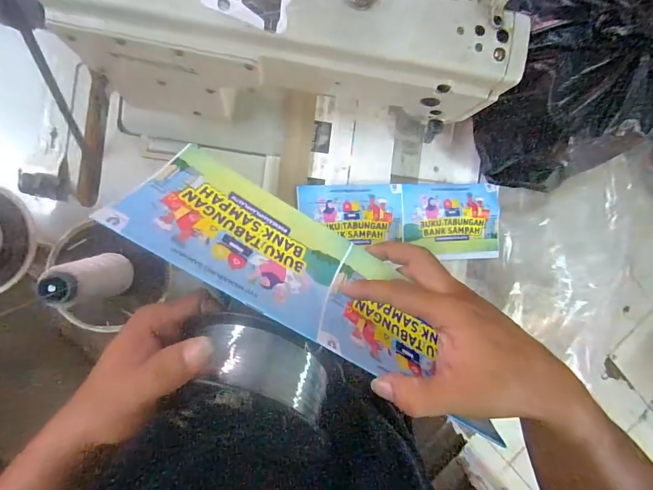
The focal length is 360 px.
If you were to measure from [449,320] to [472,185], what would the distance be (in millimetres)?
370

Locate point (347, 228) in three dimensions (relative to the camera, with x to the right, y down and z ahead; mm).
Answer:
(31, -23, 524)

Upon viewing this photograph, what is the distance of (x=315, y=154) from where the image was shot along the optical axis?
527 millimetres

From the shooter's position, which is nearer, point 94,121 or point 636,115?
point 636,115

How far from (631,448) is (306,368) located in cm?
24.1

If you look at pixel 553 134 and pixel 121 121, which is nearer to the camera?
pixel 553 134

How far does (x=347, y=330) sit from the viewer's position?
260mm

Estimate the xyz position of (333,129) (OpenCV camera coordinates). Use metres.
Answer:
(0.011, -0.170, 0.530)

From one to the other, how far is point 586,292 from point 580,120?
0.28 metres

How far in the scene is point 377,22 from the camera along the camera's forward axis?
0.31 m

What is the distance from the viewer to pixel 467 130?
0.55 metres

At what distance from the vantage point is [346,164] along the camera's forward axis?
53.2 centimetres

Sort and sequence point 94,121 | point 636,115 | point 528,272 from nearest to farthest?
point 636,115, point 94,121, point 528,272

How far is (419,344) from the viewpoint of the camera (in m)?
0.29

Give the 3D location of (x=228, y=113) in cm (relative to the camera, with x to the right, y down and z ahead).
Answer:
(-13.5, -17.9, 49.4)

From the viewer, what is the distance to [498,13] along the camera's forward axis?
32.7 cm

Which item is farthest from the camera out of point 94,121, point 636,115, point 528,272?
point 528,272

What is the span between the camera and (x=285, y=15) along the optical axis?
0.31 metres

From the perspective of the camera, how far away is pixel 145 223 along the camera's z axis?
228mm

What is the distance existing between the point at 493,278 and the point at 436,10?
0.39m

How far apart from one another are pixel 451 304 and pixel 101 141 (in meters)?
0.49

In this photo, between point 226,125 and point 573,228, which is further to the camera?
point 573,228

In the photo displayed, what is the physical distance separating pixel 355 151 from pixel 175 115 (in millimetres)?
257
